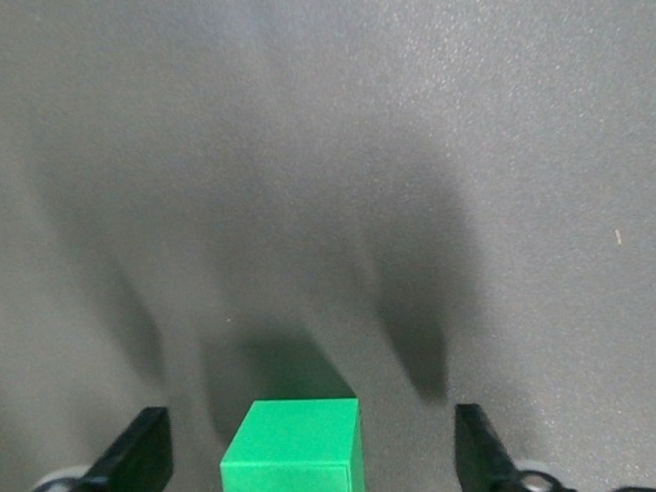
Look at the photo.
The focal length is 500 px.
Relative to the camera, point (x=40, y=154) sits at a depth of 15.8 cm.
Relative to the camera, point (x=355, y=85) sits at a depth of 14.4 cm.
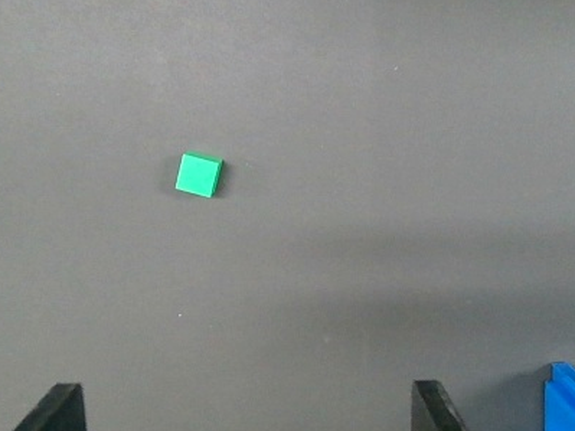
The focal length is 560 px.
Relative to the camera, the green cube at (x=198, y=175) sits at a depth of 56.3 cm.
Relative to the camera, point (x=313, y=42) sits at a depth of 54.9 cm.
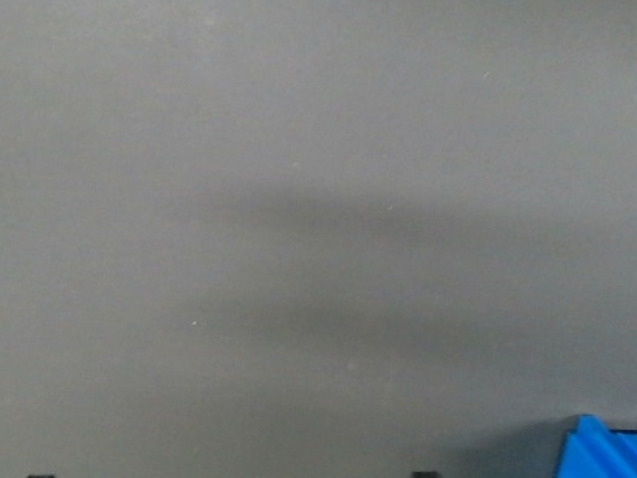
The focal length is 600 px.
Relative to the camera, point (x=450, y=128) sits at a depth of 53.8 cm.
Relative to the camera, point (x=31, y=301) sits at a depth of 54.7 cm.
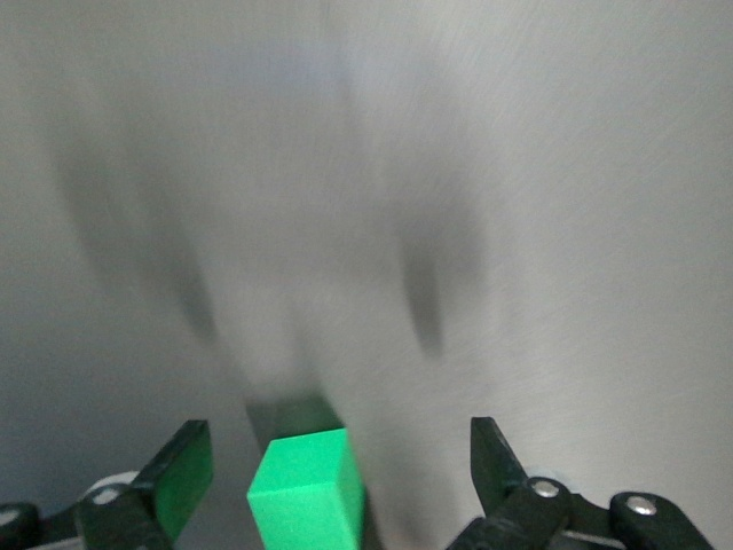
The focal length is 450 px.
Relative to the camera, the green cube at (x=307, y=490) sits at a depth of 15.5 cm.
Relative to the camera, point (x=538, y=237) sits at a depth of 17.1 cm.
